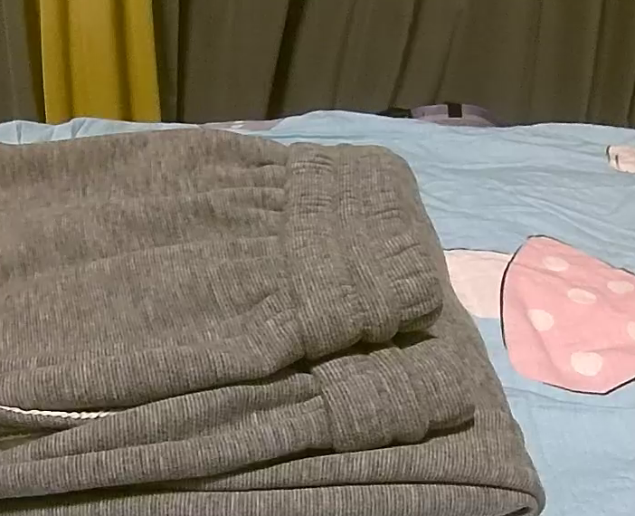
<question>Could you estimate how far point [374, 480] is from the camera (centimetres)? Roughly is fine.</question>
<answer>19 cm</answer>
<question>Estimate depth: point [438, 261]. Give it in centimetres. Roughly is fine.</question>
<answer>24 cm</answer>
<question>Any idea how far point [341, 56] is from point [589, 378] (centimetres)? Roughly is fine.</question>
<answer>101 cm</answer>
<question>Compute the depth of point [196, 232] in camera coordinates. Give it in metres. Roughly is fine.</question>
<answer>0.27 m</answer>
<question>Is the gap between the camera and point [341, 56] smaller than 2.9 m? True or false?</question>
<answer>true</answer>
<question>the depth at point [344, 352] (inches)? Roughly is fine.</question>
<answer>8 in</answer>
